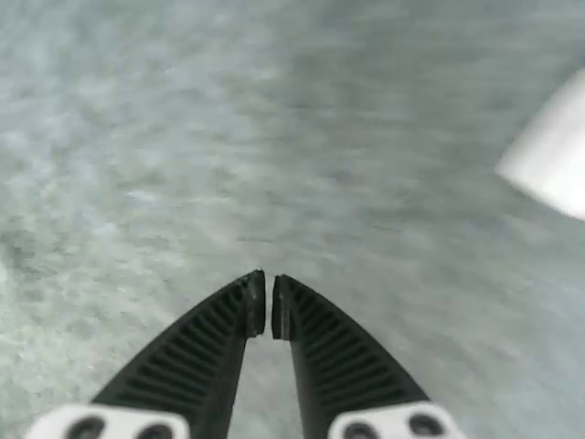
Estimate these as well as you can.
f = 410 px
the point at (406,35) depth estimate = 15 centimetres.
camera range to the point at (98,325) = 19 centimetres.
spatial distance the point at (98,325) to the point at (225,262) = 7 centimetres.
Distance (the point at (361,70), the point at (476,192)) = 7 centimetres.
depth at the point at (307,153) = 16 centimetres.
